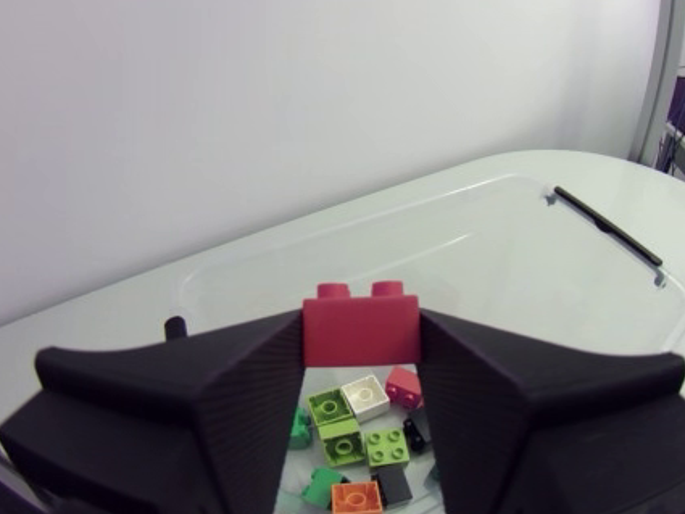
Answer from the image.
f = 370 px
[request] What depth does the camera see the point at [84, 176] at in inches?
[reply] 14.4 inches.
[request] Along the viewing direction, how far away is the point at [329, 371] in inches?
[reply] 12.0 inches.
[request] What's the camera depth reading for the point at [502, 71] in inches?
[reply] 23.2 inches.
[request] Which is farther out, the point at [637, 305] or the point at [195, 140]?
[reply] The point at [195, 140].
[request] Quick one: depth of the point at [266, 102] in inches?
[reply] 17.1 inches.
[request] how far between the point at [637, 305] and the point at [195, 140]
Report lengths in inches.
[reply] 19.1 inches.
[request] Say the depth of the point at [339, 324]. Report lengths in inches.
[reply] 3.9 inches.
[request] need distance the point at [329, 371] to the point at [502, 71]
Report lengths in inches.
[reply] 24.4 inches.
